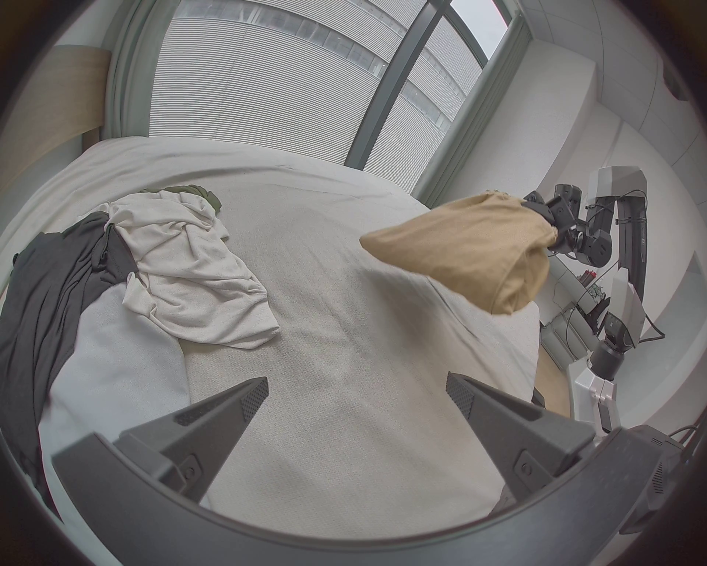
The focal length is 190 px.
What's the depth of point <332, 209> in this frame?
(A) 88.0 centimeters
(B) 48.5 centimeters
B
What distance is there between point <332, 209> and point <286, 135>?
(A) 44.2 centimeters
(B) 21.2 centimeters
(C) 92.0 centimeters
C
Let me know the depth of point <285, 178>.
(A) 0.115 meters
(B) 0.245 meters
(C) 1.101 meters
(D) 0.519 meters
D
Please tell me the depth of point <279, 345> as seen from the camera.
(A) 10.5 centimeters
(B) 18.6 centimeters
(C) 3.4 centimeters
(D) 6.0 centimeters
B
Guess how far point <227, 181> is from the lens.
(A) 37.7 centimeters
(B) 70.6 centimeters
A
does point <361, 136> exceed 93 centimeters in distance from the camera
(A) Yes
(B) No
A
